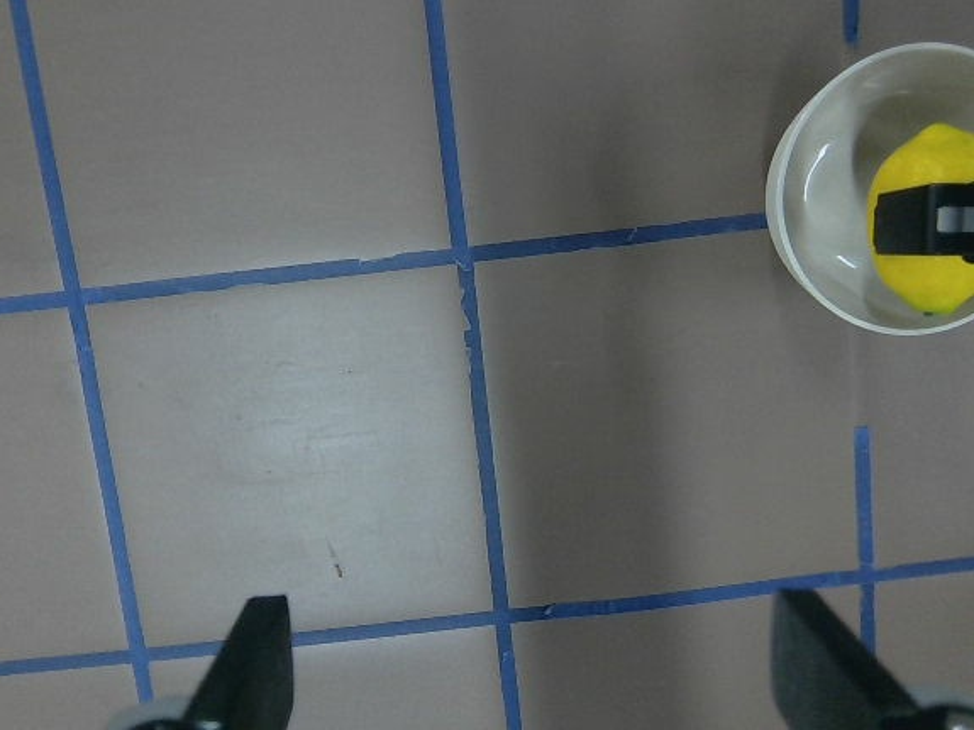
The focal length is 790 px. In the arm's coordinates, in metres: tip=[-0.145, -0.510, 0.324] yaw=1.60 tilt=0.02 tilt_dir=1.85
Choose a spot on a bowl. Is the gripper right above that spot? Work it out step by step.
Bowl: pixel (907, 87)
Where the gripper would land: (480, 361)
Offset right in the picture ≈ 0.249 m
Offset up in the picture ≈ 0.159 m
Picture right, in the arm's axes = (cos(yaw), sin(yaw)) = (cos(1.60), sin(1.60)) = (-0.029, 1.000)
Picture up, in the arm's axes = (-sin(yaw), cos(yaw)) = (-1.000, -0.029)
Move = offset right · picture right + offset up · picture up = 0.249 · (-0.029, 1.000) + 0.159 · (-1.000, -0.029) = (-0.166, 0.244) m
Target = tip + move = (-0.145, -0.510) + (-0.166, 0.244) = (-0.311, -0.266) m
Length of the move = √((-0.166)² + 0.244²) = 0.295 m
Lined up (within 0.02 m)? 0.295 ≥ 0.02, so no
